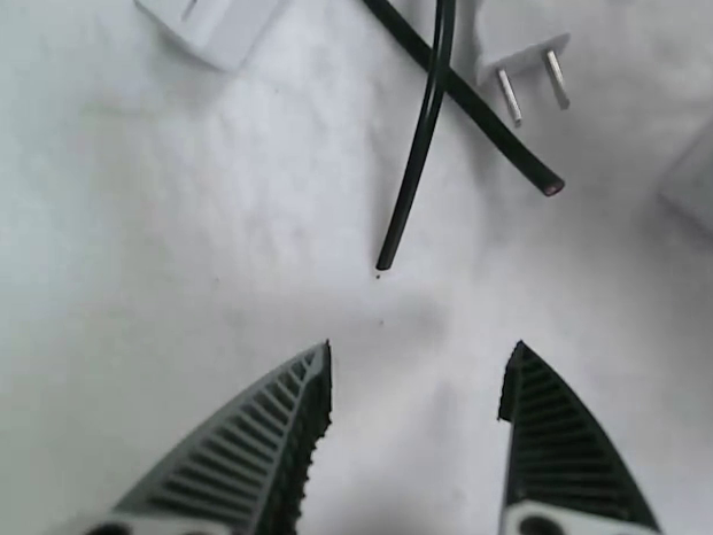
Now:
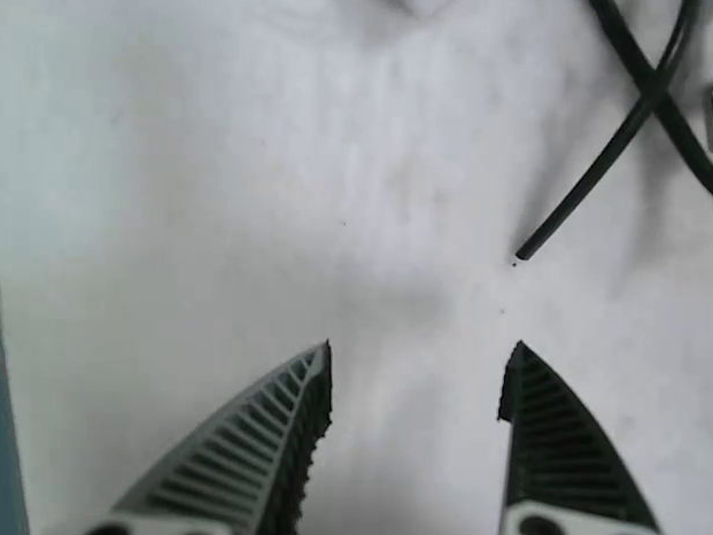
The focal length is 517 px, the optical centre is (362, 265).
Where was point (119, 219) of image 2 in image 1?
[25, 328]
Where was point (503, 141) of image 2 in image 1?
[338, 165]
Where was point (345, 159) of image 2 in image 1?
[204, 218]
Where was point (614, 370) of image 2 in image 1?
[496, 352]
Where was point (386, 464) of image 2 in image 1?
[320, 495]
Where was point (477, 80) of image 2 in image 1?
[298, 114]
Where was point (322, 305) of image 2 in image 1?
[222, 361]
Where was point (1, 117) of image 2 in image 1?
out of view
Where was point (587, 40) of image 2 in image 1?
[384, 50]
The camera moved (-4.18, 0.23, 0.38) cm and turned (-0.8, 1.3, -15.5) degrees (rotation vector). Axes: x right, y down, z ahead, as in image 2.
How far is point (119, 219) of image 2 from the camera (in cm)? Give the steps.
Match in image 1: (25, 328)
Lens distortion: small
Corrected for the turn = (25, 328) rotated by (0.8, -1.3, 15.5) degrees = (5, 226)
Disparity in x = 5 − 119 = -114 px
Pixels from centre = 5 − 362 = -357 px
Depth = (focal length × move right − pixels from centre × move ahead) ÷ disparity = (517 × (-4.18) − (-357) × 0.38) ÷ (-114) = (-2161.06 − (-135.66)) ÷ (-114) = -2025.4 ÷ (-114) = 17.8 cm
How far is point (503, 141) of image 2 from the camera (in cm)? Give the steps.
Match in image 1: (338, 165)
Lens distortion: small
Corrected for the turn = (338, 165) rotated by (0.8, -1.3, 15.5) degrees = (355, 153)
Disparity in x = 355 − 503 = -148 px
Pixels from centre = 355 − 362 = -7 px
Depth = (focal length × move right − pixels from centre × move ahead) ÷ disparity = (517 × (-4.18) − (-7) × 0.38) ÷ (-148) = (-2161.06 − (-2.66)) ÷ (-148) = -2158.4 ÷ (-148) = 14.6 cm
